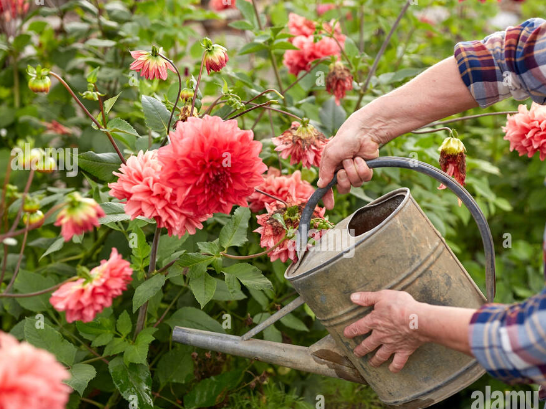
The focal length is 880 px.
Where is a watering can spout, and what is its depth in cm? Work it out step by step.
Position in the image: (275, 352)
Edge pixels: (172, 333), (364, 380)
Size in the image = √((364 − 172)² + (380 − 333)²) = 198 px
True size ≈ 32.4 cm
Depth = focal length × true size ÷ size in the image = 880 × 32.4 ÷ 198 = 144.0 cm
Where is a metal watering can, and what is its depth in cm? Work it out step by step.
Position in the image: (374, 266)
Edge pixels: (185, 343), (488, 227)
Size in the image = √((488 − 185)² + (343 − 227)²) = 324 px
True size ≈ 50.8 cm
Depth = focal length × true size ÷ size in the image = 880 × 50.8 ÷ 324 = 138.0 cm
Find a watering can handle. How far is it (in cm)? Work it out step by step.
Position in the image: (431, 174)
Edge pixels: (320, 187), (488, 228)
Size in the image = √((488 − 320)² + (228 − 187)²) = 173 px
True size ≈ 27.3 cm
Depth = focal length × true size ÷ size in the image = 880 × 27.3 ÷ 173 = 138.9 cm
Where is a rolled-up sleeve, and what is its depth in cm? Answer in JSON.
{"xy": [531, 59], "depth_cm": 136.2}
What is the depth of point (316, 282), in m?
1.32
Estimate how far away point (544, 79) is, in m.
1.36
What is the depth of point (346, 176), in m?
1.46
